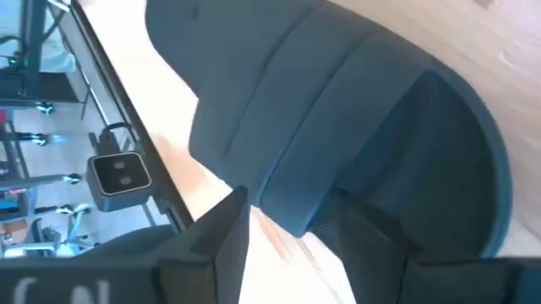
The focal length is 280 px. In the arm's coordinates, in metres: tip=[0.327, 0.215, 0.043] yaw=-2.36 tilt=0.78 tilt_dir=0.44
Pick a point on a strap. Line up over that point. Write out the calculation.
Strap: at (295, 160)
Where the gripper would land: (307, 194)
Error right in the picture ≈ -0.004 m
Error up in the picture ≈ 0.014 m
Picture right, in the arm's axes = (cos(yaw), sin(yaw)) = (cos(-2.36), sin(-2.36)) = (-0.710, -0.704)
Picture up, in the arm's axes = (-sin(yaw), cos(yaw)) = (0.704, -0.710)
Move = error right * picture right + error up * picture up = -0.004 * (-0.710, -0.704) + 0.014 * (0.704, -0.710) = (0.013, -0.007) m
Target = tip + move = (0.327, 0.215) + (0.013, -0.007) = (0.340, 0.208) m
Length of the move = sqrt(0.013^2 + (-0.007)^2) = 0.015 m
Lined up before moving (within 0.02 m)? 0.015 < 0.02, so yes
